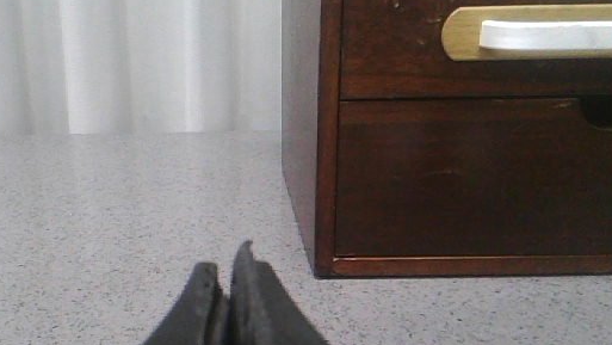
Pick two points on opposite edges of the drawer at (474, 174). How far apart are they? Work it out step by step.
True size ≈ 10.0 cm
Edges: (474, 99), (476, 255)
Size in the image = √((476 - 474)² + (255 - 99)²) = 156 px
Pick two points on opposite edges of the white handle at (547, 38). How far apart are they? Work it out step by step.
True size ≈ 1.5 cm
Edges: (547, 22), (547, 51)
Size in the image = 51 - 22 = 29 px
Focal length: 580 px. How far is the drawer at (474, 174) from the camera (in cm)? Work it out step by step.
Distance = focal length × true size / size in the image = 580 × 10.0 / 156 = 37.2 cm
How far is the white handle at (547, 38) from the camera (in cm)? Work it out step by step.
Distance = focal length × true size / size in the image = 580 × 1.5 / 29 = 30.0 cm
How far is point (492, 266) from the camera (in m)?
0.372
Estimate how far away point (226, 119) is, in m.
0.799
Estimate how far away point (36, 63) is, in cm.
76.9
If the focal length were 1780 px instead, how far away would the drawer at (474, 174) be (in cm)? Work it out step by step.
Distance = focal length × true size / size in the image = 1780 × 10.0 / 156 = 114.1 cm
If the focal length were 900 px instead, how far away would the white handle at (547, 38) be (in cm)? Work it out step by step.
Distance = focal length × true size / size in the image = 900 × 1.5 / 29 = 46.6 cm
